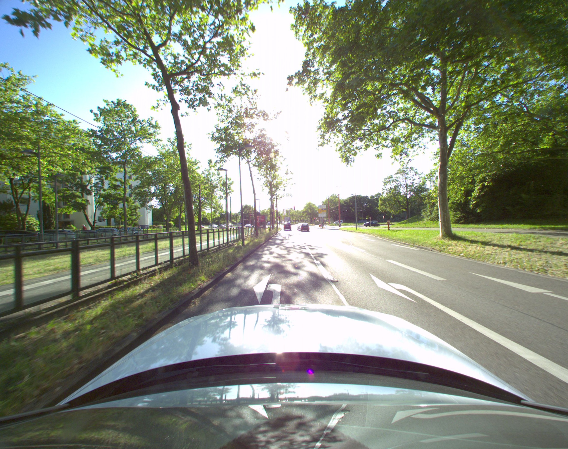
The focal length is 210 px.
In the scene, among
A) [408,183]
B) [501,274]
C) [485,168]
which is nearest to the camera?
[501,274]

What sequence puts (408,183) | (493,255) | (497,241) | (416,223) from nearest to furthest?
(493,255) < (497,241) < (416,223) < (408,183)

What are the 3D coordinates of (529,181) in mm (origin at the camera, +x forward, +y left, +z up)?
(19082, -21645, 3670)

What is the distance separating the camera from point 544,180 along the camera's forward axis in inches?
742

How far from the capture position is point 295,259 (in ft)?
29.5

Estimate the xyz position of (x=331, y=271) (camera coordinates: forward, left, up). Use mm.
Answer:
(6820, -1399, -1515)

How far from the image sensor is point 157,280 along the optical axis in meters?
4.83

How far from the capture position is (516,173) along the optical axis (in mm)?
20683

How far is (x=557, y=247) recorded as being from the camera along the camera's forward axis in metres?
8.18

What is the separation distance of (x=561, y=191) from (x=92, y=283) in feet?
101

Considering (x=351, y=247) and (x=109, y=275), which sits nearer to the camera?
(x=109, y=275)

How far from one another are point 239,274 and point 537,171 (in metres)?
29.0

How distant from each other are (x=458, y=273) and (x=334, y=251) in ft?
18.7

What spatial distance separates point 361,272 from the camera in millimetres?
6522

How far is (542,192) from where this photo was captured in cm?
1877

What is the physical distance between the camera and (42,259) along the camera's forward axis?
9.94 m

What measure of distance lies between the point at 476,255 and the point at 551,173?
18719 mm

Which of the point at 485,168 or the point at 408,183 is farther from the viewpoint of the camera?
the point at 408,183

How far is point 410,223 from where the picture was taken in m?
32.9

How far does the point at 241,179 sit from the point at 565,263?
1362 centimetres

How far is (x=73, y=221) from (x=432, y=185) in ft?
199

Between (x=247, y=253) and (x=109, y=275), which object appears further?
(x=247, y=253)

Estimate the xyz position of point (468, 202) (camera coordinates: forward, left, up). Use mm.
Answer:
(22992, -19505, 2255)
